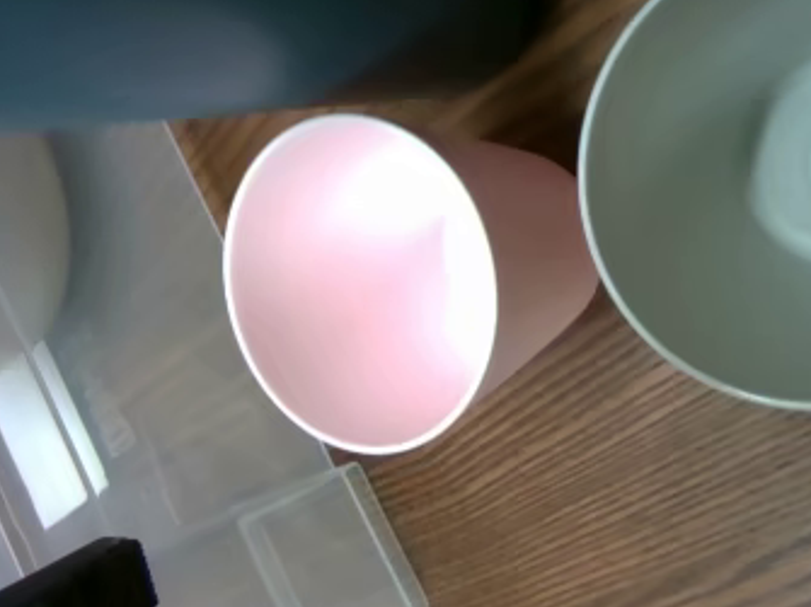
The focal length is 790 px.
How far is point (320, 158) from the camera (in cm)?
18.2
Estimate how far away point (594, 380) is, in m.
0.240
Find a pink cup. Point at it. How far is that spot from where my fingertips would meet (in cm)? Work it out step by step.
Where the fingertips would meet: at (509, 587), depth ≈ 9.5 cm
Pink cup: at (403, 238), depth ≈ 22.1 cm
Forward = object depth − fingertip depth = 22.1 − 9.5 = 12.6 cm
Right of the fingertips ≈ -3.0 cm
Down from the fingertips ≈ -5.2 cm
Straight-line distance = √(forward² + right² + down²) = √(12.6² + (-3.0)² + (-5.2)²) = 14.0 cm
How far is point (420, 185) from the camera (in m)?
0.212
